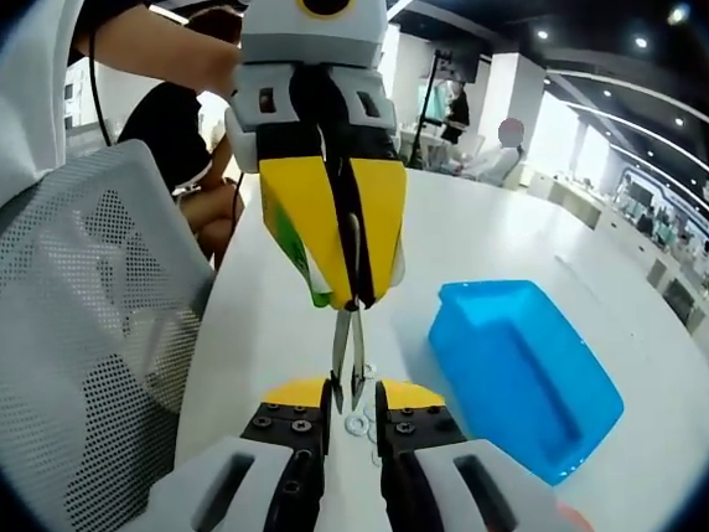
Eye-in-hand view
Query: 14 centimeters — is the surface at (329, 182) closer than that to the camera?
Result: yes
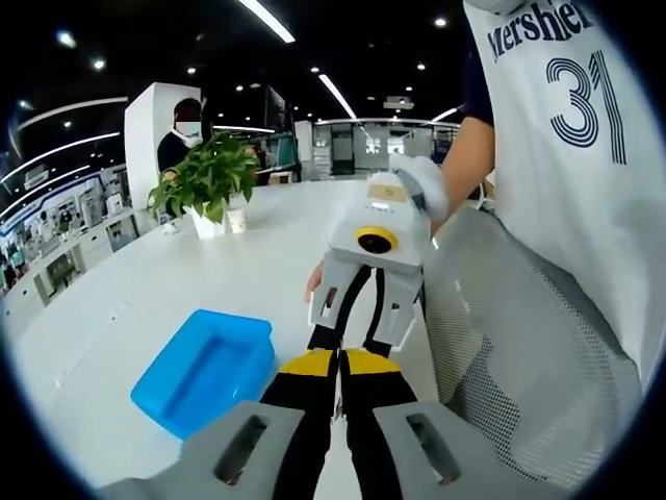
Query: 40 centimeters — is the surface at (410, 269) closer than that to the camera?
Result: yes
